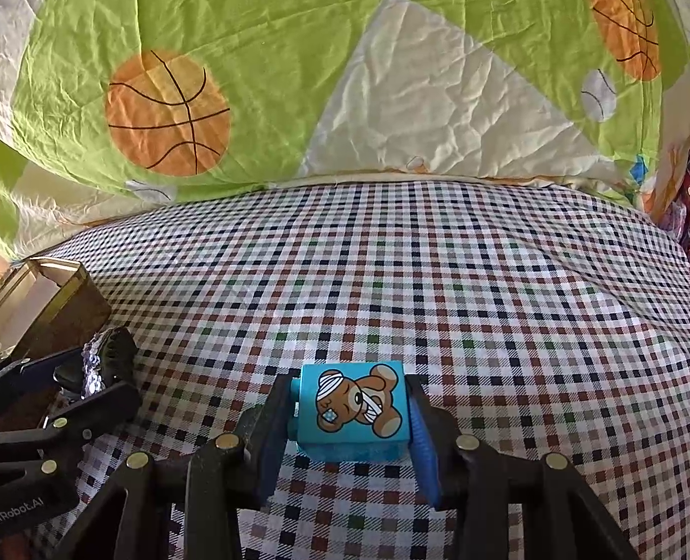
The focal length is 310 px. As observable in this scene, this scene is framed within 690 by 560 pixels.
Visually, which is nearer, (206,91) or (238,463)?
(238,463)

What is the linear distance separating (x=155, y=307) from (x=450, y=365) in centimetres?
21.5

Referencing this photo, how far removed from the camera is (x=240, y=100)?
252mm

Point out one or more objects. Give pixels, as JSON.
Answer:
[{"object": "tin", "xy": [64, 299]}]

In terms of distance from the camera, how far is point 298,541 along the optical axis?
0.299 ft

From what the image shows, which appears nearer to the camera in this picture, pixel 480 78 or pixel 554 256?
pixel 554 256

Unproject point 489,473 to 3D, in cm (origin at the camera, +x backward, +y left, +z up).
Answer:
(-5.8, -3.5, -4.6)

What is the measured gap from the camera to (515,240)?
0.227m

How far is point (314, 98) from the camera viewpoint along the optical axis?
25.5 cm

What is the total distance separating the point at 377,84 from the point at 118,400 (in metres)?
0.308

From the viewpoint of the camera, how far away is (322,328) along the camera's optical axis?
7.10 inches

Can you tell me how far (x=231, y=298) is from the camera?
21.1 cm

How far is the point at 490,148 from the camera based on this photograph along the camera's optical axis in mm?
281

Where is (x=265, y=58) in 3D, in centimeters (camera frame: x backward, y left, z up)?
(-22.6, 7.3, 20.7)

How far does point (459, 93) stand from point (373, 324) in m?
0.240

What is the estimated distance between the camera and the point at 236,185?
325mm

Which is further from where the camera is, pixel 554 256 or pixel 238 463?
pixel 554 256
